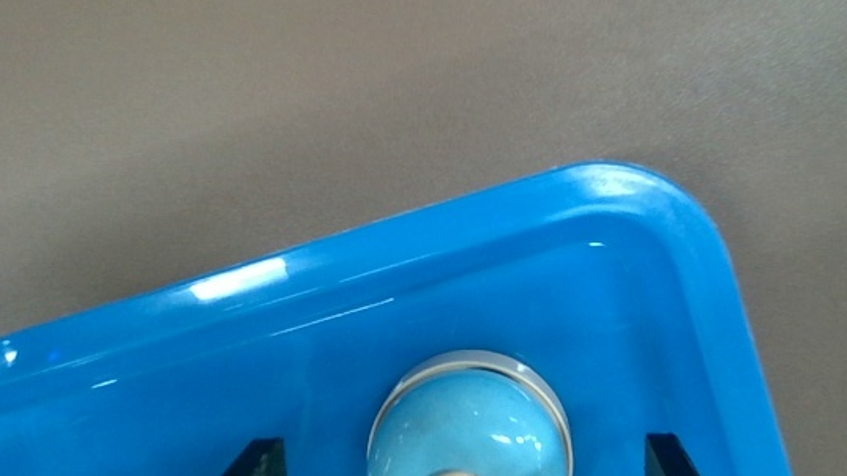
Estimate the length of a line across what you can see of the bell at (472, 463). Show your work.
Physical size ~ 5.9 cm
Edge pixels: (368, 471), (571, 457)
Size in pixels = sqrt((571 - 368)**2 + (471 - 457)**2) = 203 px
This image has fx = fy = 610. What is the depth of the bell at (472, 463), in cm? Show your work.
Distance from the camera = focal length * physical size / size in pixels = 610 * 5.9 / 203 = 17.7 cm
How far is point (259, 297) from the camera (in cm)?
16.8
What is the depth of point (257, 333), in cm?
20.0
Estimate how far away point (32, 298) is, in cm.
20.9
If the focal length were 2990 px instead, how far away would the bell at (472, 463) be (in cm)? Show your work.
Distance from the camera = focal length * physical size / size in pixels = 2990 * 5.9 / 203 = 86.9 cm
